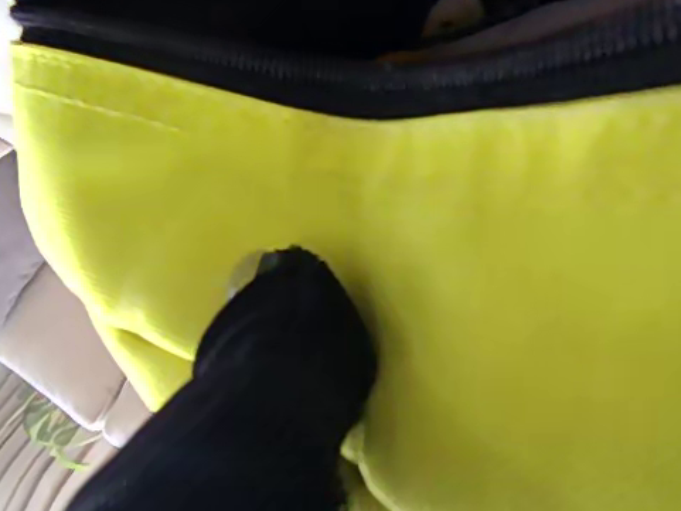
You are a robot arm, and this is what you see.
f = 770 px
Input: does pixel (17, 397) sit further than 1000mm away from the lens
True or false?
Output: false
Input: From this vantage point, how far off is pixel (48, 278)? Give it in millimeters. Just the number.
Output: 848
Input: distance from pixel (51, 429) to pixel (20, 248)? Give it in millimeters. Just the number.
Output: 216
